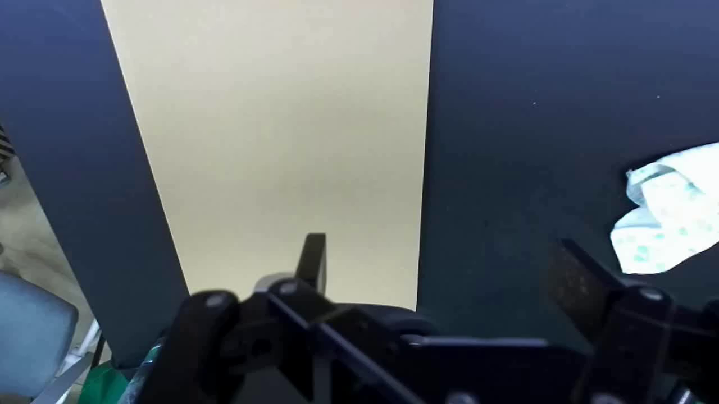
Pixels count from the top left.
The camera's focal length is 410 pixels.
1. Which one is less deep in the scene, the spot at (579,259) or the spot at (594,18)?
spot at (579,259)
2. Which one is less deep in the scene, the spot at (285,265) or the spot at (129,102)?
spot at (129,102)
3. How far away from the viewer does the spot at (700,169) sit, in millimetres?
434
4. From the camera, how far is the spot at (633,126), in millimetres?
435
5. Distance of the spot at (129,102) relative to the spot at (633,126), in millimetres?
533
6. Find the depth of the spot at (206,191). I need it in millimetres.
489
